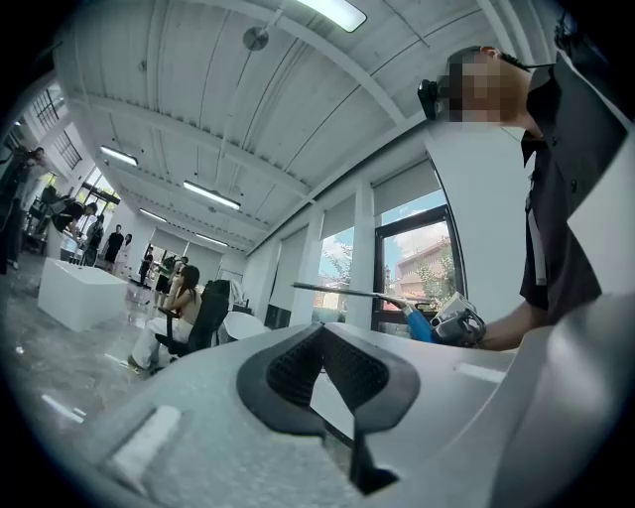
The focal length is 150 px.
**Question:** Let me know the depth of pixel <439, 210>.
**Answer:** around 101 centimeters

**Question:** what is distance of pixel <219, 295> to the camera
**Answer:** around 119 centimeters

**Question:** Work out how far pixel <228, 168> is from pixel <276, 146>.
**Answer:** around 101 centimeters

**Question:** please estimate depth for pixel <282, 284>
**Answer:** around 288 centimeters

**Question:** Tell me the distance from the camera to pixel <334, 248>.
**Answer:** around 199 centimeters

**Question:** What is the distance between the camera and pixel <276, 146>?
**Answer:** around 171 centimeters

